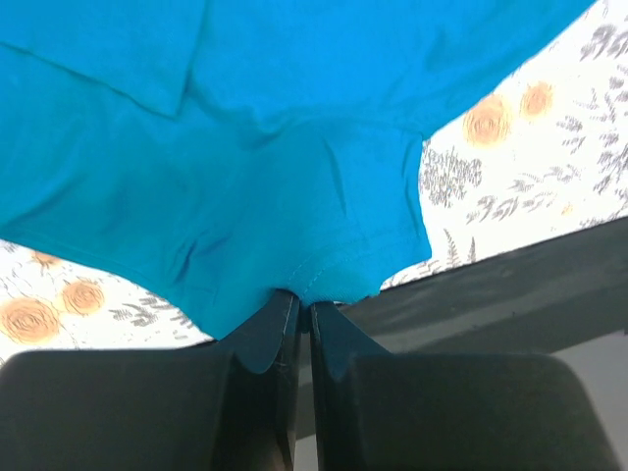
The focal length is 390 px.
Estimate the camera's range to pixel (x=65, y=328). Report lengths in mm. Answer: 273 mm.
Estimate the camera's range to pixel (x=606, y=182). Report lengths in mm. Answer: 316 mm.
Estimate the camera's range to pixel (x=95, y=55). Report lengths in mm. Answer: 220 mm.
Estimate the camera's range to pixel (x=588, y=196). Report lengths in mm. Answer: 317 mm.
